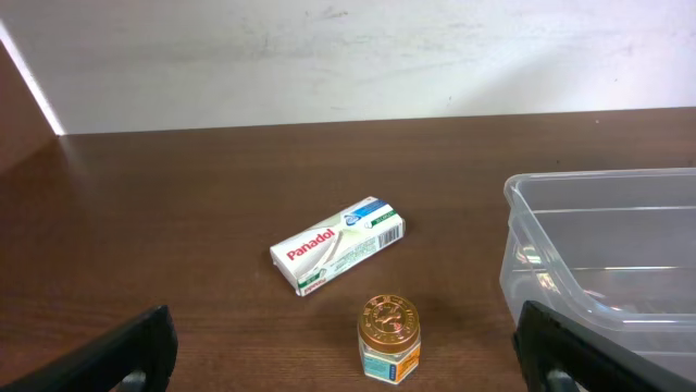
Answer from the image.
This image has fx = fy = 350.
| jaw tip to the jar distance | 5.5 inches |
